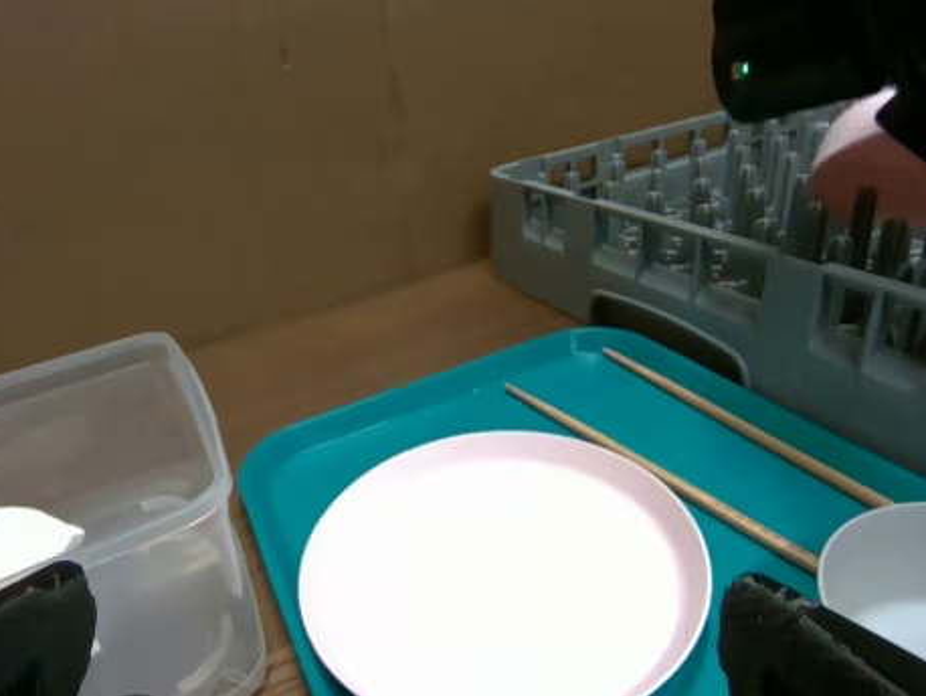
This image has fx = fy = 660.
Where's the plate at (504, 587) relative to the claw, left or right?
Right
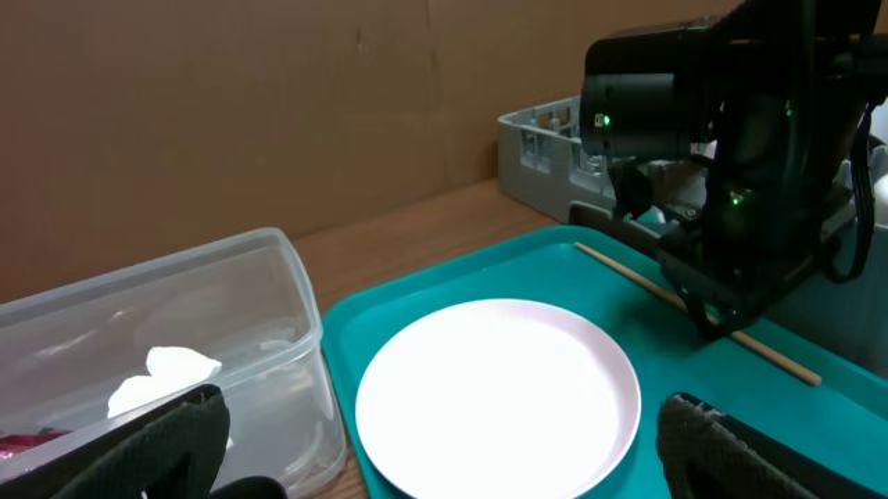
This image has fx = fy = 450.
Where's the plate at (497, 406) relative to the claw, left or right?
Right
